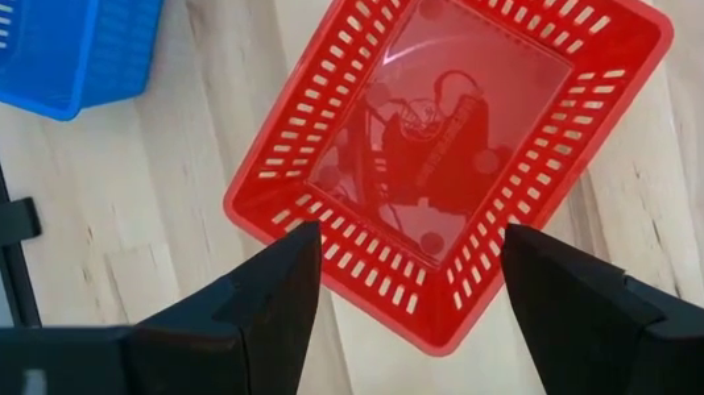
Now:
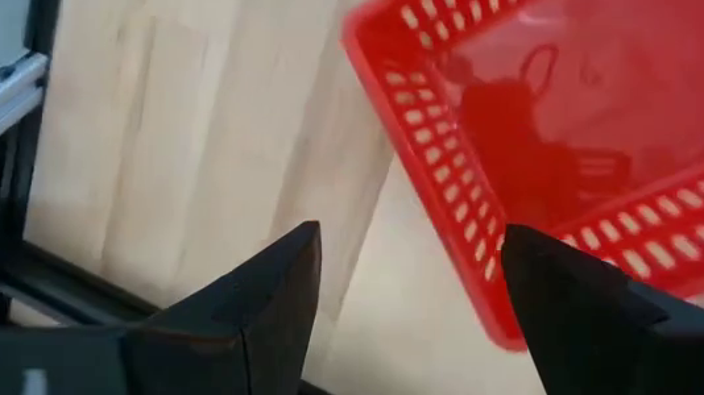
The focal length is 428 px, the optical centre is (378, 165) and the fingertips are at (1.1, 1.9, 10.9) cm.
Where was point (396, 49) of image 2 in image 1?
[273, 195]
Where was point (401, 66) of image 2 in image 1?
[283, 202]
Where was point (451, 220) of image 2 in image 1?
[362, 290]
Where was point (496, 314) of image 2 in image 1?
[421, 336]
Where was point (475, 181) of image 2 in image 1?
[380, 244]
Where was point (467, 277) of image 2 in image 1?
[391, 322]
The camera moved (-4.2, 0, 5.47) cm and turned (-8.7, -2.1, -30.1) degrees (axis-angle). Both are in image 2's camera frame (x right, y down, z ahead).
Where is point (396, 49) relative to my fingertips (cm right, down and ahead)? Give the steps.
In image 1: (273, 195)
Lens distortion: small
With the camera's turn undone = (273, 195) rotated by (8.7, 2.1, 30.1) degrees = (304, 80)
Shift in x = 304 - 396 = -92 px
Pixels from centre = 304 - 378 = -74 px
Depth = (focal length * move right - pixels from centre * move ahead) / shift = (428 * (-4.2) - (-74) * 5.47) / (-92) = (-1797.6 - (-404.78)) / (-92) = -1392.82 / (-92) = 15.1 cm
Right of the camera = (x - centre x) * depth / focal length = (396 - 378) * 15.1 / 428 = 0.6 cm
Down from the camera = (y - centre y) * depth / focal length = (49 - 165) * 15.1 / 428 = -4.1 cm
From the fingertips = (right, down, depth) - fingertips = (0.6, -4.1, 15.1) - (1.1, 1.9, 10.9) = (-0.5, -6.0, 4.2) cm
Is that point where the fingertips would close? no
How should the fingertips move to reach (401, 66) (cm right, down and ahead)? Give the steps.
In image 1: (283, 202)
Lens distortion: small
With the camera's turn undone = (283, 202) rotated by (8.7, 2.1, 30.1) degrees = (309, 91)
Shift in x = 309 - 401 = -92 px
Pixels from centre = 309 - 378 = -69 px
Depth = (focal length * move right - pixels from centre * move ahead) / shift = (428 * (-4.2) - (-69) * 5.47) / (-92) = (-1797.6 - (-377.43)) / (-92) = -1420.17 / (-92) = 15.4 cm
Right of the camera = (x - centre x) * depth / focal length = (401 - 378) * 15.4 / 428 = 0.8 cm
Down from the camera = (y - centre y) * depth / focal length = (66 - 165) * 15.4 / 428 = -3.6 cm
From the fingertips = (right, down, depth) - fingertips = (0.8, -3.6, 15.4) - (1.1, 1.9, 10.9) = (-0.3, -5.5, 4.5) cm
Is that point where the fingertips would close? no
